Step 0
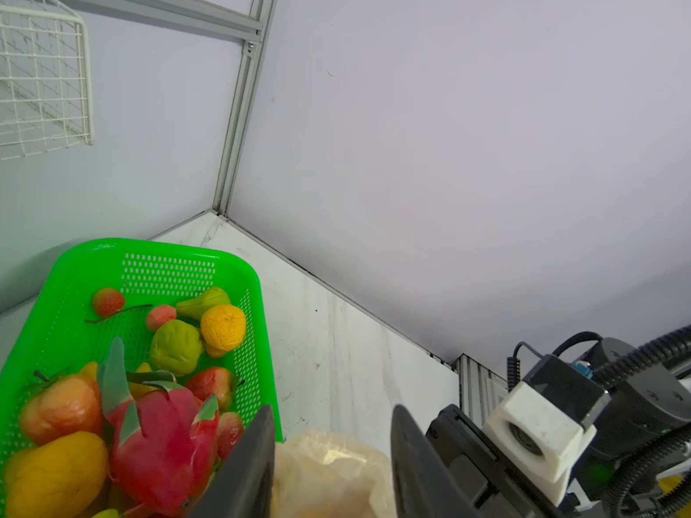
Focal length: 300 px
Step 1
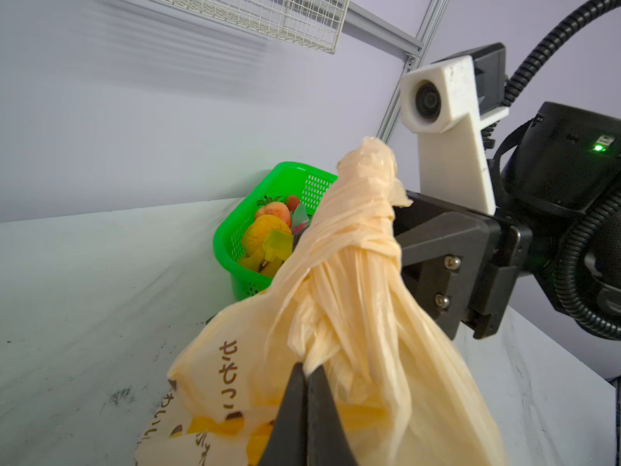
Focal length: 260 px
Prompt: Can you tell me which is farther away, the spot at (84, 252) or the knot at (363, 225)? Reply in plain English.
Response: I'd go with the spot at (84, 252).

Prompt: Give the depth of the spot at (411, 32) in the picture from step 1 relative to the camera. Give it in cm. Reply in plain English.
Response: I'd say 67 cm.

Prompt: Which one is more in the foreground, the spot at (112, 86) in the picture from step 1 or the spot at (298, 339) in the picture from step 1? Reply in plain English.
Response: Pretty sure it's the spot at (298, 339) in the picture from step 1.

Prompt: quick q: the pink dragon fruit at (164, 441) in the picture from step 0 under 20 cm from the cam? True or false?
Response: false

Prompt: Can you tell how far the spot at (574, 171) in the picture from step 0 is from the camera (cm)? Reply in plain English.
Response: Its depth is about 53 cm.

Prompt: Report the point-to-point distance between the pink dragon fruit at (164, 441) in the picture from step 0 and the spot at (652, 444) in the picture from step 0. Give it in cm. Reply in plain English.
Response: Estimated: 38 cm.

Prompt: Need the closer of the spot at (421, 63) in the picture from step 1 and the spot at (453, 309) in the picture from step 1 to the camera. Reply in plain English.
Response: That's the spot at (453, 309) in the picture from step 1.

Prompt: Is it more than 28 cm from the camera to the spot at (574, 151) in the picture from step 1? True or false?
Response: false

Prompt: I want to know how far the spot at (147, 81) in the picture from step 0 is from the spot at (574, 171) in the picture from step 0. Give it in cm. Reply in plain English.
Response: Approximately 71 cm.

